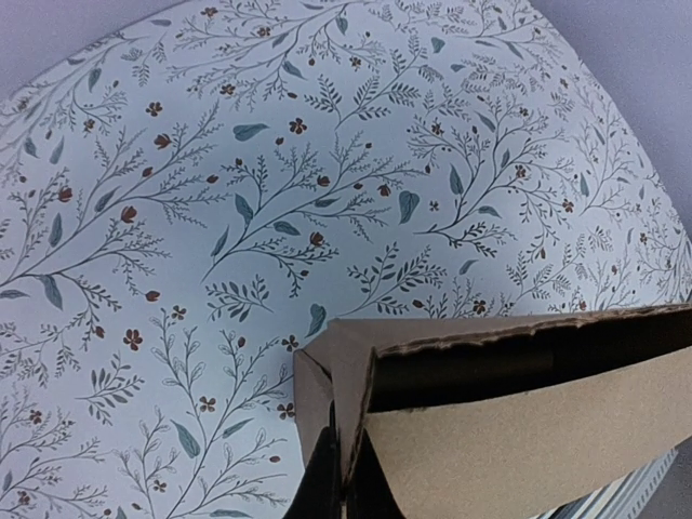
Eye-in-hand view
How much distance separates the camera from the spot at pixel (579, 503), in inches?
11.8in
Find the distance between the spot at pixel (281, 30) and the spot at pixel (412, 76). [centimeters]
15.3cm
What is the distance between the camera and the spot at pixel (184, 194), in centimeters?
29.3cm
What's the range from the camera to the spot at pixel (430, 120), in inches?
14.1in
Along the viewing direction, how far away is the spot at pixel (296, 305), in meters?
0.291m
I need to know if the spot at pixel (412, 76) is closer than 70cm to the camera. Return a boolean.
True
